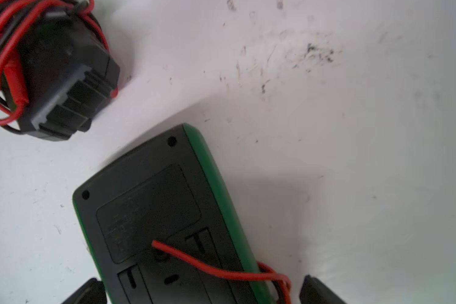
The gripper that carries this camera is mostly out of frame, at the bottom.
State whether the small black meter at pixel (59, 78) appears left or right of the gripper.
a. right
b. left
b
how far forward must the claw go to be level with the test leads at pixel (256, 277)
0.5 centimeters
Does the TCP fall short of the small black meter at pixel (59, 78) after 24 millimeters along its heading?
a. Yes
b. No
a
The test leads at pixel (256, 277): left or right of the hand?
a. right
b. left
a
